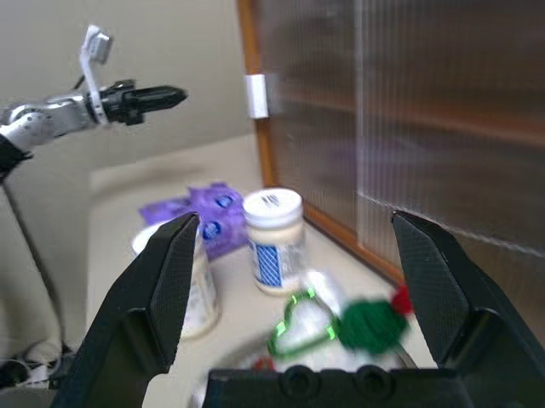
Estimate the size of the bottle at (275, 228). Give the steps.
Physical size ≈ 10.2 cm
Edges: (271, 189), (282, 294)
Size in the image = √((282 - 271)² + (294 - 189)²) = 106 px
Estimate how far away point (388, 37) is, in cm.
24.2
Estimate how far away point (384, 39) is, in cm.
24.6
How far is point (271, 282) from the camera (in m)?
0.319
